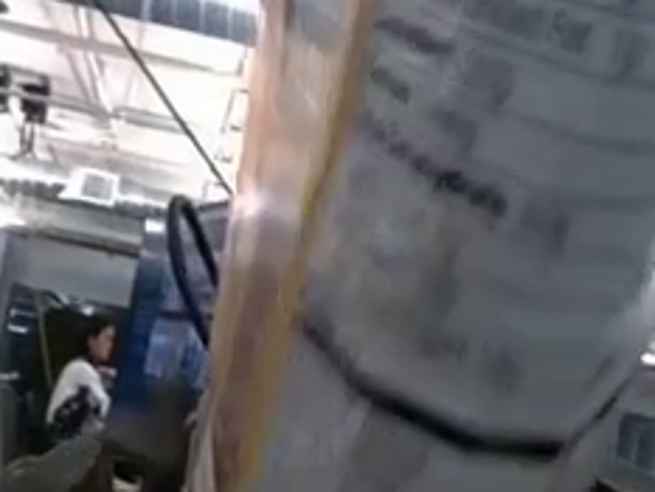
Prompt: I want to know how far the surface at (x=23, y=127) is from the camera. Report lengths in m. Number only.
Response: 5.316

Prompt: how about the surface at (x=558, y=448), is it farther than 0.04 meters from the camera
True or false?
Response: true

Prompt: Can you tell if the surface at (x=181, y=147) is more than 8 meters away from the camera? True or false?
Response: false

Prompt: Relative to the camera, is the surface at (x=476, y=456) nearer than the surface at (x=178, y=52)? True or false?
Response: true

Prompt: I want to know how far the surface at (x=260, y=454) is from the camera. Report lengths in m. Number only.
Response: 0.088

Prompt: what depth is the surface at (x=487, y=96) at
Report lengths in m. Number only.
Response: 0.074

